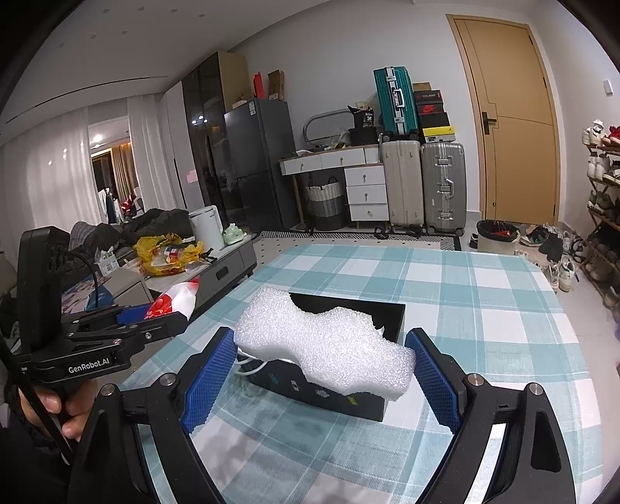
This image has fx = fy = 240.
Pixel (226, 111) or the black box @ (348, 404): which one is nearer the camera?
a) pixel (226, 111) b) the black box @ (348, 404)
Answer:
b)
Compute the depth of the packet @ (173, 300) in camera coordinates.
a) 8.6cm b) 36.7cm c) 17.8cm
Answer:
c)
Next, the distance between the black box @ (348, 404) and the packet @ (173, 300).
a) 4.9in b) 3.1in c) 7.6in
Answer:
c)
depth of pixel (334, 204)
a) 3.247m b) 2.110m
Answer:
b)
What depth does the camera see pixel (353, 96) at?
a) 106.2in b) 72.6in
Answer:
b)
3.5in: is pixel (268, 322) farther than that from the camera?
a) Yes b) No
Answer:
a)
